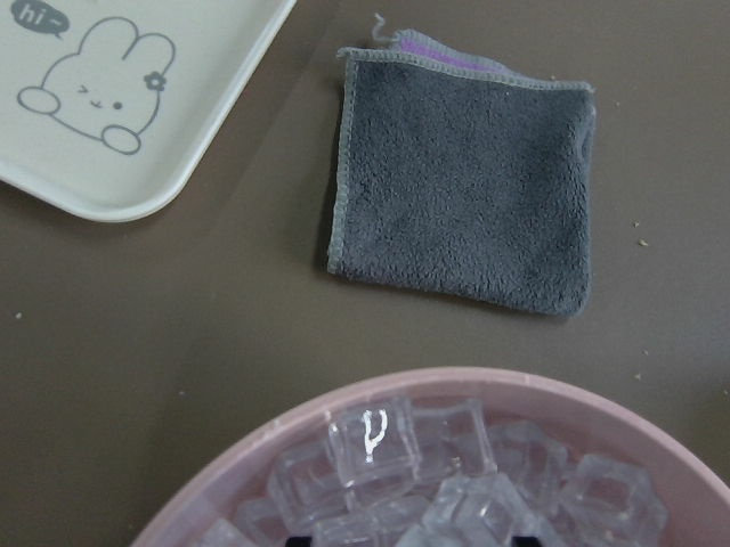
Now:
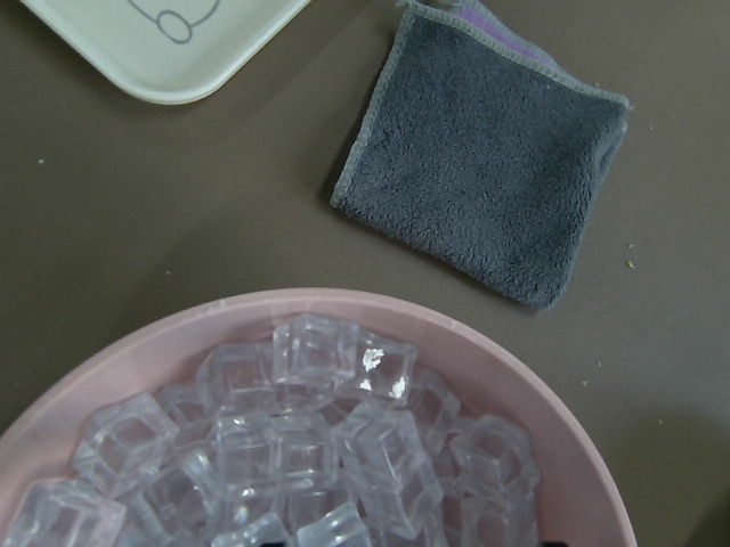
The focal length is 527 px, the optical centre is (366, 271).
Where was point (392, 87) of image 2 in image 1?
[356, 137]
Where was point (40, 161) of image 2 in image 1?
[17, 315]
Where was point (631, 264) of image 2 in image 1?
[643, 243]
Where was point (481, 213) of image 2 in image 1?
[483, 236]
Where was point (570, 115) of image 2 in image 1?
[538, 114]
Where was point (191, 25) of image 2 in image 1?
[137, 133]
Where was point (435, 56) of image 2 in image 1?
[389, 95]
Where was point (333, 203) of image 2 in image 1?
[331, 270]
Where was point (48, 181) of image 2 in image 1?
[31, 334]
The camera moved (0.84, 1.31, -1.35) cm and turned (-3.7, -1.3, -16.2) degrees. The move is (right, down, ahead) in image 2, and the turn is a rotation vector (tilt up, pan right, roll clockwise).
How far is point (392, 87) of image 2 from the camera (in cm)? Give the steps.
Same point in image 1: (356, 137)
Lens distortion: small
Without the rotation = (356, 137) rotated by (3.7, 1.3, 16.2) degrees = (411, 105)
Disparity in x = 411 − 392 = 19 px
Pixels from centre = 411 − 366 = 45 px
Depth = (focal length × move right − pixels from centre × move ahead) ÷ disparity = (527 × 0.84 − 45 × (-1.35)) ÷ 19 = (442.68 − (-60.75)) ÷ 19 = 503.43 ÷ 19 = 26.5 cm
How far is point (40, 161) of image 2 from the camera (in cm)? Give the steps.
Same point in image 1: (17, 315)
Lens distortion: small
Without the rotation = (17, 315) rotated by (3.7, 1.3, 16.2) degrees = (39, 185)
Disparity in y = 185 − 161 = 24 px
Pixels from centre = 185 − 271 = -86 px
Depth = (focal length × move down − pixels from centre × move ahead) ÷ disparity = (527 × 1.31 − (-86) × (-1.35)) ÷ 24 = (690.37 − 116.1) ÷ 24 = 574.27 ÷ 24 = 23.9 cm
